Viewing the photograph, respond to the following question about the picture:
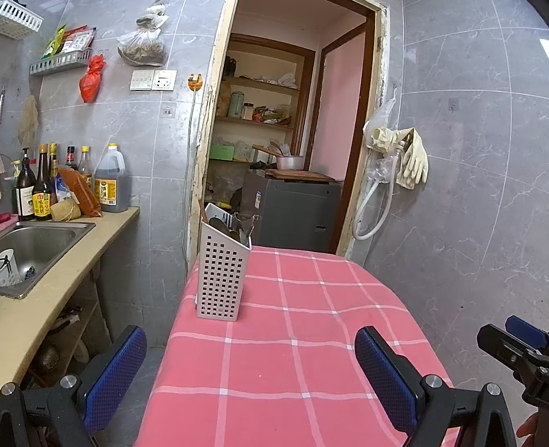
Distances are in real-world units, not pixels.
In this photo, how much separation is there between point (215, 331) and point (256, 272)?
22.3cm

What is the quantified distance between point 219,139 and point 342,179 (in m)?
1.17

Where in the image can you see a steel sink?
(27,249)

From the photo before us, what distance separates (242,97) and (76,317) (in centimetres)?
205.9

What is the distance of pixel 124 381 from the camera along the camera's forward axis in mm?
67

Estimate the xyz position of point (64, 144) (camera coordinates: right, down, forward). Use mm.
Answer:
(-819, -358, 712)

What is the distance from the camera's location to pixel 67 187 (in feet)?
2.05

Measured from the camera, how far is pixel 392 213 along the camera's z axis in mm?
1058

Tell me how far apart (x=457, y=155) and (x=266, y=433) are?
3.204ft

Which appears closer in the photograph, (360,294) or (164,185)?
(360,294)

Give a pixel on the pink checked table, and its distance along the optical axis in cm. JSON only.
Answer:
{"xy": [296, 364], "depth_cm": 31.8}

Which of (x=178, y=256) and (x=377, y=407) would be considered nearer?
(x=377, y=407)

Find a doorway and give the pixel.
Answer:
[288, 155]

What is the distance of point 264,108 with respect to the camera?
7.019 ft

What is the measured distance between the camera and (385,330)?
16.64 inches

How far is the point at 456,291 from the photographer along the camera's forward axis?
2.202 ft

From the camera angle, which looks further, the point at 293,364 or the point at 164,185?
the point at 164,185

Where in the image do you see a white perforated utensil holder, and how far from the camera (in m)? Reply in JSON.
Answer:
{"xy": [221, 279], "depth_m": 0.370}

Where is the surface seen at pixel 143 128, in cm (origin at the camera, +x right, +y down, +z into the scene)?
(-47.3, -36.9, 80.4)

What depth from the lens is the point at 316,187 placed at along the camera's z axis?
4.838 feet

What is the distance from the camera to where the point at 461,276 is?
2.176 ft

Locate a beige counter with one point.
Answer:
(10, 331)

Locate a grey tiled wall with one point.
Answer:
(479, 217)
